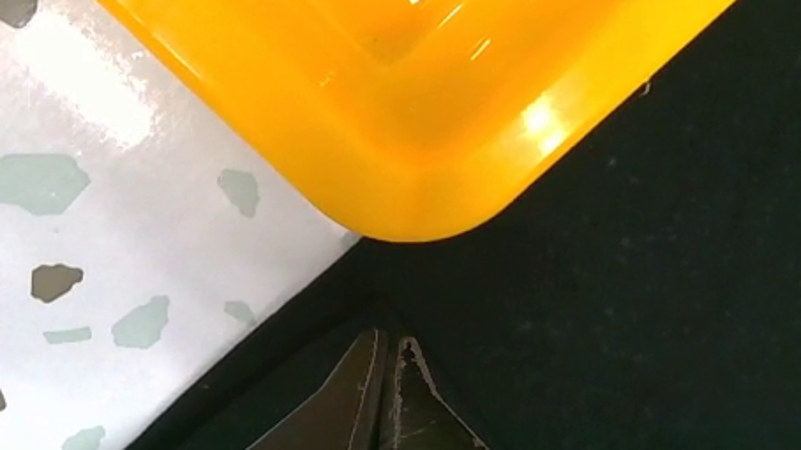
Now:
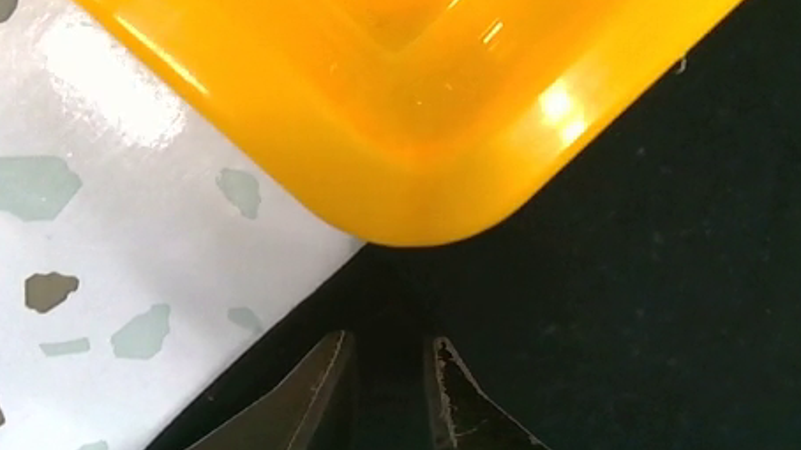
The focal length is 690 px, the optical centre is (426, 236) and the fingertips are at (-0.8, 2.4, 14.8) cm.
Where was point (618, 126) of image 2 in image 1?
[590, 140]
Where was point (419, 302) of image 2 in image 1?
[404, 299]
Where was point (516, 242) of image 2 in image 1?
[495, 243]
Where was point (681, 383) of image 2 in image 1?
[647, 379]
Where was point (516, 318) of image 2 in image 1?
[494, 314]
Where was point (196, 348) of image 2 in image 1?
[193, 338]
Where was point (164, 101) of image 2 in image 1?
[173, 104]
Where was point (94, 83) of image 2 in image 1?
[106, 87]
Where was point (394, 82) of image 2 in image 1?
[388, 92]
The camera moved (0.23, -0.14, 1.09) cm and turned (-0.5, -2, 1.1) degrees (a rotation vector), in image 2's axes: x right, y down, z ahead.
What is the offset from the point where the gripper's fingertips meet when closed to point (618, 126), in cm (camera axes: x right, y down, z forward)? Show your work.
Match in image 1: (590, 140)
Lens distortion: small
Corrected for the turn = (590, 140) rotated by (0.5, 2, -1.1) degrees = (614, 130)
Disparity in x = 614 - 618 = -4 px, too small to triangulate
Depth by eye: about 14.6 cm
Right of the camera = (x - centre x) * depth / focal length = (618 - 426) * 14.6 / 690 = 4.1 cm
Down from the camera = (y - centre y) * depth / focal length = (126 - 236) * 14.6 / 690 = -2.3 cm
Offset = (right, down, depth) - fingertips = (4.1, -2.3, 14.6) - (-0.8, 2.4, 14.8) = (4.9, -4.7, -0.2) cm
Would the fingertips close on that exact spot? no
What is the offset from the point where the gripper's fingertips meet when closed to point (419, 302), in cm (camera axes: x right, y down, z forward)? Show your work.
Match in image 1: (404, 299)
Lens distortion: small
Corrected for the turn = (404, 299) rotated by (0.5, 2, -1.1) degrees = (429, 293)
Disparity in x = 429 - 419 = 10 px
Pixels from centre = 429 - 426 = 3 px
Depth = (focal length * move right - pixels from centre * move ahead) / disparity = (690 * 0.23 - 3 * 1.09) / 10 = (158.7 - 3.27) / 10 = 155.43 / 10 = 15.5 cm
Right of the camera = (x - centre x) * depth / focal length = (419 - 426) * 15.5 / 690 = -0.2 cm
Down from the camera = (y - centre y) * depth / focal length = (302 - 236) * 15.5 / 690 = 1.5 cm
Offset = (right, down, depth) - fingertips = (-0.2, 1.5, 15.5) - (-0.8, 2.4, 14.8) = (0.6, -0.9, 0.7) cm
Would the fingertips close on that exact spot? maybe
